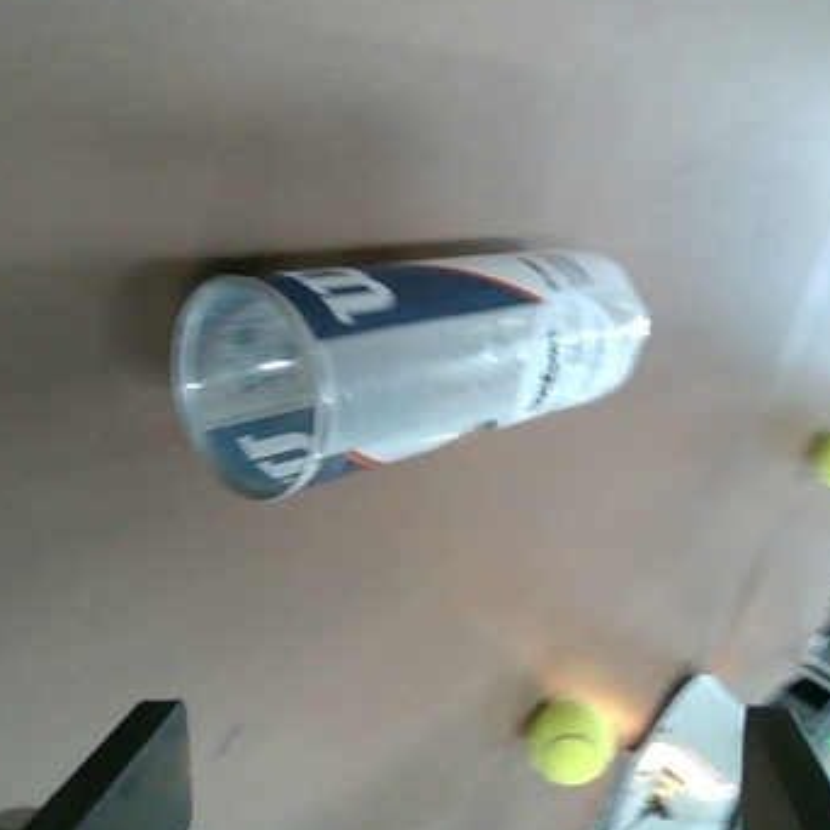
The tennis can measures 70 mm across.
